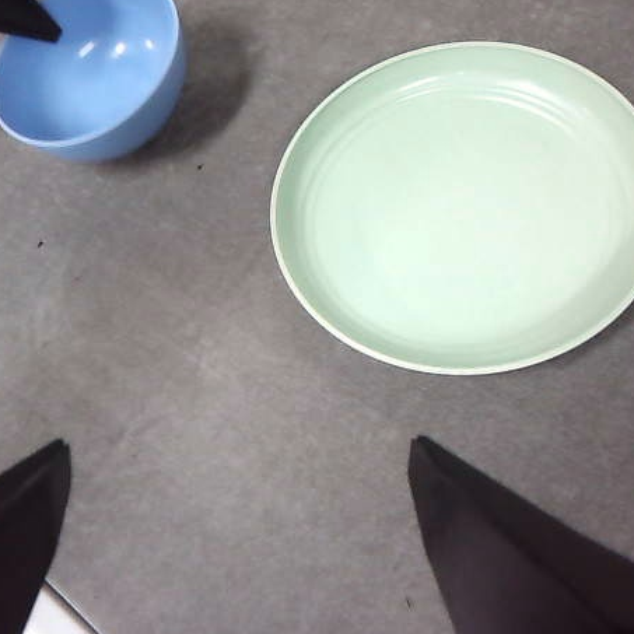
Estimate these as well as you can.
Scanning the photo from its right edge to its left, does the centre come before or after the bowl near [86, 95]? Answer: before
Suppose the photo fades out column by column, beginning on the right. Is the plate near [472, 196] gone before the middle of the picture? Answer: yes
